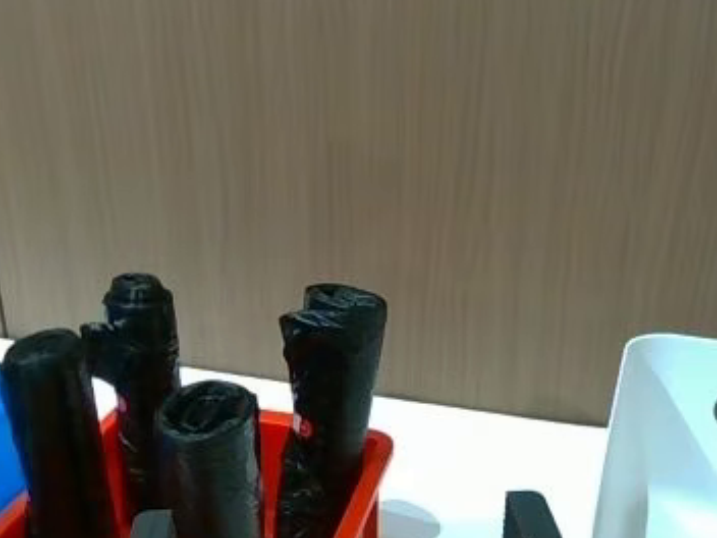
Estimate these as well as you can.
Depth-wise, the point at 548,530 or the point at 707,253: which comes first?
The point at 548,530.
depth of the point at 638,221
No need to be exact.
22 inches.
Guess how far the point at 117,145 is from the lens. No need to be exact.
26 inches.
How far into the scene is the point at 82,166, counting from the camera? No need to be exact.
26 inches.
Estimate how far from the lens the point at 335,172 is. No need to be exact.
24 inches.
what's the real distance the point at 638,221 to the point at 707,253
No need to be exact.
2 inches.
